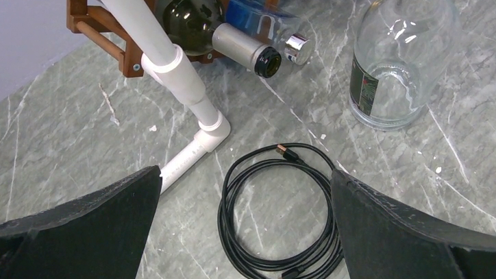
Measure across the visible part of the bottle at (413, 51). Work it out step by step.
Physical size ~ 8.6 cm
Opposite edges: (354, 45), (450, 55)
Apparent size = sqrt((450 - 354)**2 + (55 - 45)**2) = 97 px
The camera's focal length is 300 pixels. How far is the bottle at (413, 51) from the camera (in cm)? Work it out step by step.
Depth = focal length * physical size / apparent size = 300 * 8.6 / 97 = 26.6 cm
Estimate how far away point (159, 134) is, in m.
0.457
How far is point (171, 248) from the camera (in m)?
0.386
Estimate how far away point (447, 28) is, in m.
0.252
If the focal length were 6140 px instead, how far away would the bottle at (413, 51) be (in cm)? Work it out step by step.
Depth = focal length * physical size / apparent size = 6140 * 8.6 / 97 = 544.4 cm
